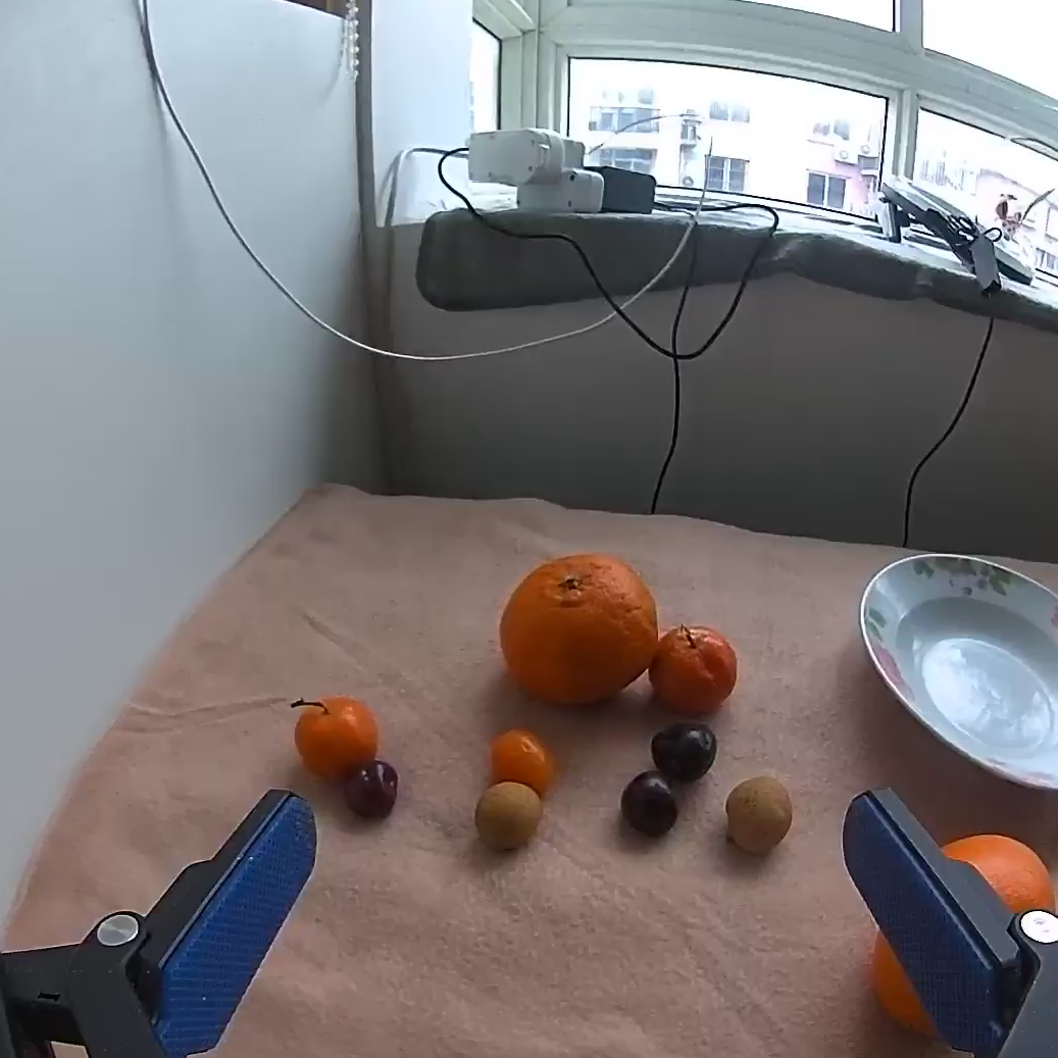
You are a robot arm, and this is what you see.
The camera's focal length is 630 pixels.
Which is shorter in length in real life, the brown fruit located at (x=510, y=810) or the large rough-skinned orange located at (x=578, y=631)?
the brown fruit
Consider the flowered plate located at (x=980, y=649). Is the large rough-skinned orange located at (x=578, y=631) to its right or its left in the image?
left
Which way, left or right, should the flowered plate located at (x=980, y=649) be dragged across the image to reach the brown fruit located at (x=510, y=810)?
left
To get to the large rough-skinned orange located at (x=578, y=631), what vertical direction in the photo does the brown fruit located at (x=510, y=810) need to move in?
up
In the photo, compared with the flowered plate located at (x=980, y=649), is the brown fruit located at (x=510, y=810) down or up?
down
